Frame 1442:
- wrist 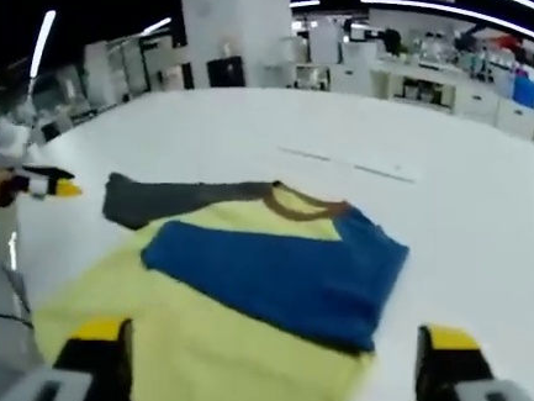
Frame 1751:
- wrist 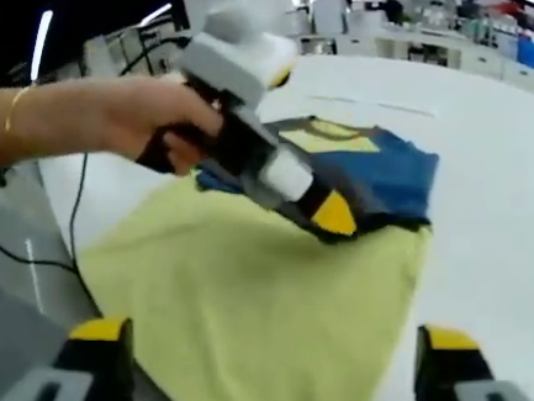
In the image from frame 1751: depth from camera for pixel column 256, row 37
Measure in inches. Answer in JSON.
{"estimate_in": 6.0}

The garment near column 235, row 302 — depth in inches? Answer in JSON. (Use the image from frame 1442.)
{"estimate_in": 9.9}

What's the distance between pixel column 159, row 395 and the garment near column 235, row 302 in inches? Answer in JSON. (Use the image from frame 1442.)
{"estimate_in": 5.0}

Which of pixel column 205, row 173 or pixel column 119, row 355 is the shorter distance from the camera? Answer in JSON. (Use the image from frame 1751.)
{"estimate": "pixel column 119, row 355"}

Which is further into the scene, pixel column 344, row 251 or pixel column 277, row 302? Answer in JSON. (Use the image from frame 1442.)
{"estimate": "pixel column 344, row 251"}

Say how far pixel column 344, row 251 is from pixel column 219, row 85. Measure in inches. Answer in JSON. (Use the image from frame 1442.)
{"estimate_in": 107.6}

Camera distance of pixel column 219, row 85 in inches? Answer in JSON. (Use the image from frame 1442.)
{"estimate_in": 103.0}

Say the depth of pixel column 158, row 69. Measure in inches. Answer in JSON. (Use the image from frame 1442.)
{"estimate_in": 185.7}

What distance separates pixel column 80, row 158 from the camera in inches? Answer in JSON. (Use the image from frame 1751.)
{"estimate_in": 24.8}

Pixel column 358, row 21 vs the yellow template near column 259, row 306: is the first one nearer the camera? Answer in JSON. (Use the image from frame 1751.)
{"estimate": false}

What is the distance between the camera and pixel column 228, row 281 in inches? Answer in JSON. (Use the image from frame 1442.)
{"estimate_in": 10.9}

